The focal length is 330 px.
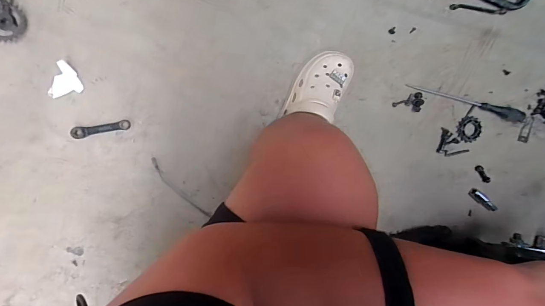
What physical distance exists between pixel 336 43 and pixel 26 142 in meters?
0.75

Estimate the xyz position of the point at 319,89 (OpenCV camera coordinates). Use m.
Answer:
(0.102, -0.139, 0.721)

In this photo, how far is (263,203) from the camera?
28.4cm

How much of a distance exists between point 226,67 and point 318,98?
0.23 meters

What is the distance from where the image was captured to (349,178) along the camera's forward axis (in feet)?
0.87

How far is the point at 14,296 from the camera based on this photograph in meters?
0.79

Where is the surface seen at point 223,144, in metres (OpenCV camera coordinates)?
(-0.117, -0.019, 0.791)

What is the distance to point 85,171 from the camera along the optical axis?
30.48 inches

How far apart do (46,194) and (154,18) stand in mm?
479

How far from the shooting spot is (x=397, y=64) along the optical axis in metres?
0.79

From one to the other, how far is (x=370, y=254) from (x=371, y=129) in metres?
0.63

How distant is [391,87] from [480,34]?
0.800 feet

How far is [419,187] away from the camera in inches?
33.14

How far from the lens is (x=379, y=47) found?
78.6 cm

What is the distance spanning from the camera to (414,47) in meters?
0.78

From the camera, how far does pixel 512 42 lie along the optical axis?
2.563 feet

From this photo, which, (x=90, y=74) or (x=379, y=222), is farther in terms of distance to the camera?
(x=379, y=222)

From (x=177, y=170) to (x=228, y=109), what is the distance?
0.19m

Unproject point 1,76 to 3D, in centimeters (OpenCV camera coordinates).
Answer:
(-60.2, -16.9, 73.9)
